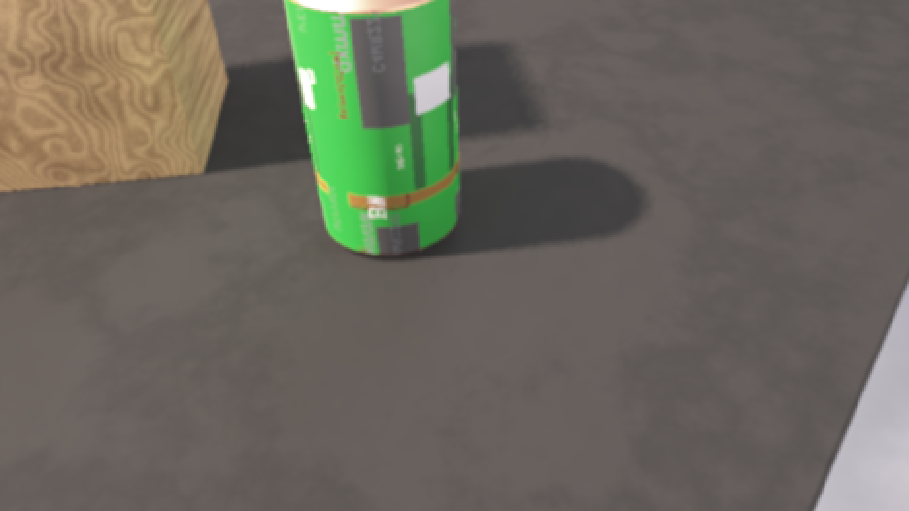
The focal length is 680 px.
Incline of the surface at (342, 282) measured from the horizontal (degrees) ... 0
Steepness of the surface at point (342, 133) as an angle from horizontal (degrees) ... 90
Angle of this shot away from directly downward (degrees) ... 49
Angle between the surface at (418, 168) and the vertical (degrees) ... 0
